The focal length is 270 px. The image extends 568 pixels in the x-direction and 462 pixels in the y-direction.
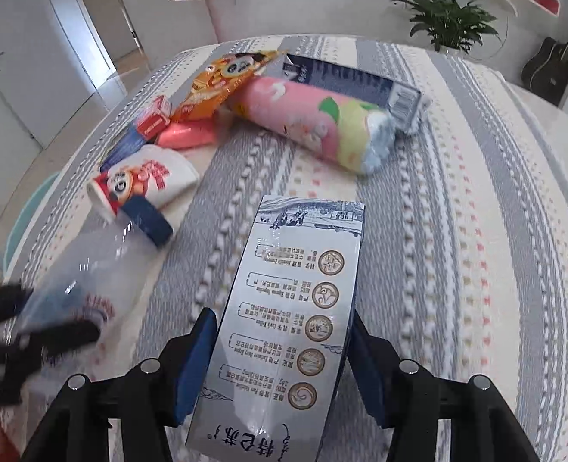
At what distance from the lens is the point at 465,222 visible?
0.530 feet

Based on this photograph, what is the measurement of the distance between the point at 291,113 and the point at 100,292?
180 millimetres

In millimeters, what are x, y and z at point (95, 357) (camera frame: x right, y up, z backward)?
(-139, -89, -141)

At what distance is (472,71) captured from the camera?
300 mm

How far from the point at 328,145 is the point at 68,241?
10.20 inches

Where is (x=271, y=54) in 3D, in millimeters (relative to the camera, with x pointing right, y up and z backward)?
(-11, 160, -202)

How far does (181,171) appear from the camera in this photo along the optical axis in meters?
0.20

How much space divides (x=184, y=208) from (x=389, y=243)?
15.2cm

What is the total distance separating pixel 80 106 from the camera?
1617 mm

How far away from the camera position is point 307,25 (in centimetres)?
123.5

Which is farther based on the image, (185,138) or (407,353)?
(185,138)

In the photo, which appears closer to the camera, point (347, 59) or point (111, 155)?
point (111, 155)

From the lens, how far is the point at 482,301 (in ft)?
0.43

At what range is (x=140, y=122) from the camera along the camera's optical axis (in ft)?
0.71

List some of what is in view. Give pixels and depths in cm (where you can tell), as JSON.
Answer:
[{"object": "pink packet", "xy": [187, 134], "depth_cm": 22.4}, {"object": "white door", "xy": [2, 78]}, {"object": "red-and-white small box", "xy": [152, 119], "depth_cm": 21.3}, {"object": "potted plant", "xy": [449, 17]}, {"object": "dark blue carton", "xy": [350, 85], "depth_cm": 19.2}, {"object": "silver-blue milk carton", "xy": [294, 332], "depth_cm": 10.7}]

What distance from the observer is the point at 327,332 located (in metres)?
0.10

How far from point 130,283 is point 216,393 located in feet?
0.32
